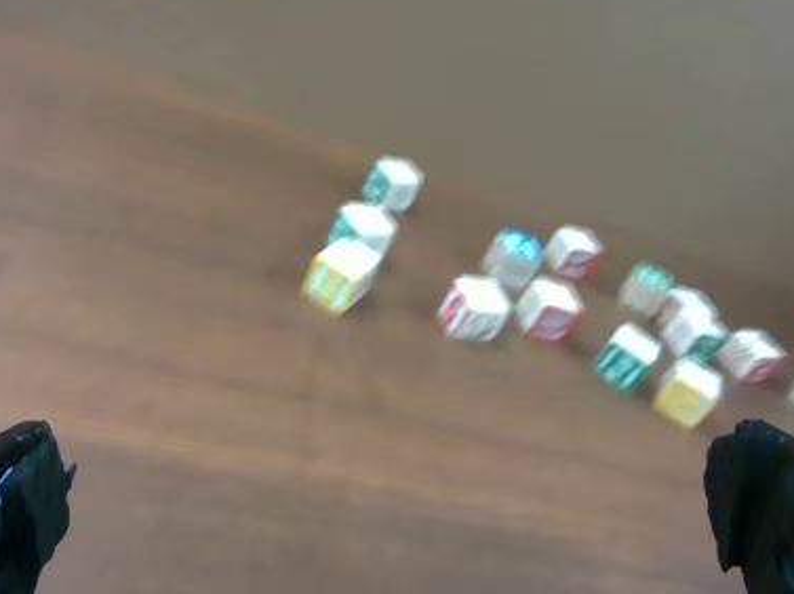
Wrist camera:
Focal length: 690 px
Q: which direction does the pale wooden cube at [472, 312] need to be dragged to reach the bee cube at [693, 384], right or left? Format: JSON
A: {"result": "right"}
Q: Looking at this image, if the gripper moves 5.6in forward, will the fingertips stop short of the bee cube at [693, 384]? Format: JSON
A: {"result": true}
Q: gripper goes 8.4in forward, fingertips short of the pale wooden cube at [472, 312]? Format: JSON
A: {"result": true}
